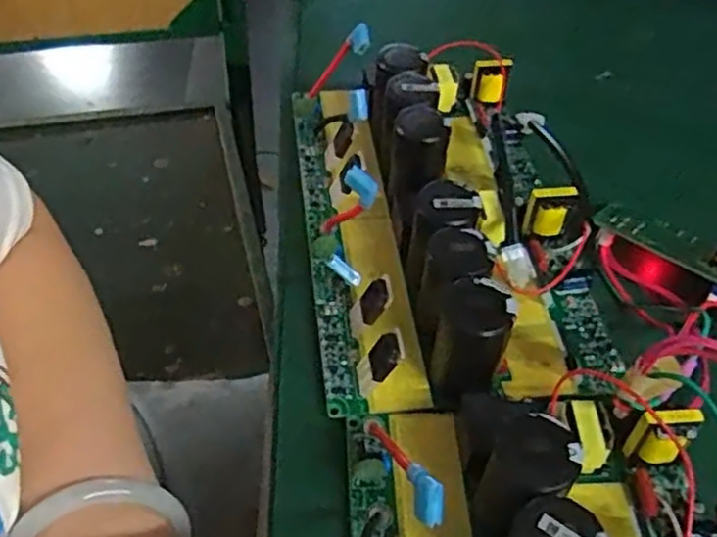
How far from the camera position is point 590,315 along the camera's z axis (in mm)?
346

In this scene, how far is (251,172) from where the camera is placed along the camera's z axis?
102.1cm

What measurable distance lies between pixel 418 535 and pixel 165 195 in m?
0.821

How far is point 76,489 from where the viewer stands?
25.9 centimetres

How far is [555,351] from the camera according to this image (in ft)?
1.084

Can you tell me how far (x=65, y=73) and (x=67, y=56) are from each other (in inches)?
2.05

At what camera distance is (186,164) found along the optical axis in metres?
1.035

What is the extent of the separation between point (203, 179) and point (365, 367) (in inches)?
29.89

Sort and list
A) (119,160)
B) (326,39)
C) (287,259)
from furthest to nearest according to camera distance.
(119,160), (326,39), (287,259)

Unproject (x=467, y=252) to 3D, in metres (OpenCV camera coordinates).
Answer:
(0.046, -0.007, 0.301)

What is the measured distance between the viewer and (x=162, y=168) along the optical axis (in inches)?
40.42

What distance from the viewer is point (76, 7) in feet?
3.107

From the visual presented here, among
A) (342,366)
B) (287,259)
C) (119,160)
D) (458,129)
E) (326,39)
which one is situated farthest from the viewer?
(119,160)

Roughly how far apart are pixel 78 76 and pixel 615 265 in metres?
2.095

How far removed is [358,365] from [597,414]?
0.339 ft

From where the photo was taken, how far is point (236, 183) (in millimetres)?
1006

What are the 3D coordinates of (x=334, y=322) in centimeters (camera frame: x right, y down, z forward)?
(-1.1, 2.6, 33.7)

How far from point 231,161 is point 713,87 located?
2.209 feet

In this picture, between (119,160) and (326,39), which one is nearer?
(326,39)

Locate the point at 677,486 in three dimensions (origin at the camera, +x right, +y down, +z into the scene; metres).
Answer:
(0.129, 0.088, 0.288)

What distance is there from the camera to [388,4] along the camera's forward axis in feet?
1.833

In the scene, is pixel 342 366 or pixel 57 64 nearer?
pixel 342 366

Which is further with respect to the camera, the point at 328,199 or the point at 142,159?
the point at 142,159
